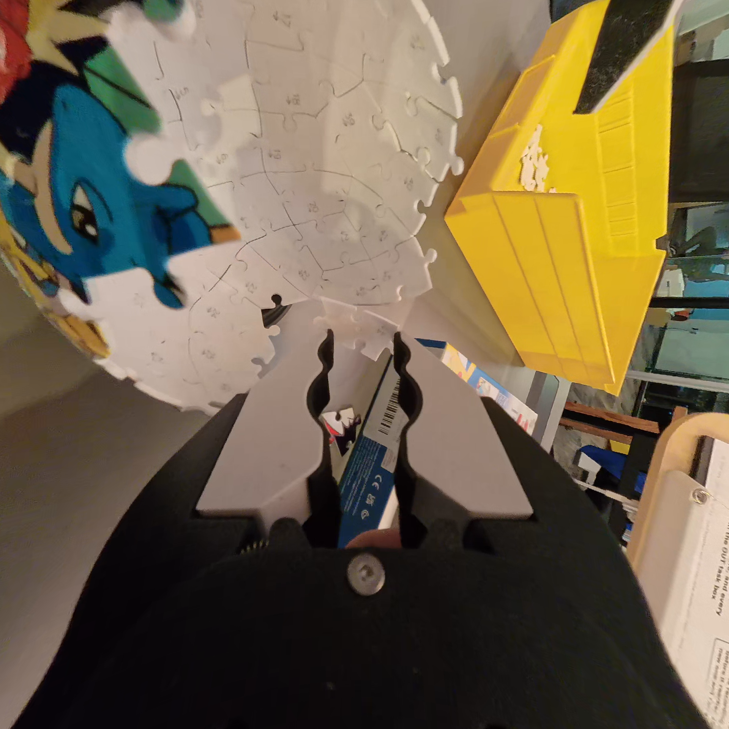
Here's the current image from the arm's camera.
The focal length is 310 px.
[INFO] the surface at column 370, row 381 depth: 23 cm
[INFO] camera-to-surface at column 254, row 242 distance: 14 cm
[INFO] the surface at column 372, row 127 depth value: 10 cm
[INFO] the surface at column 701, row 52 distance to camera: 344 cm
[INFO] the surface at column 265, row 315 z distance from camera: 16 cm
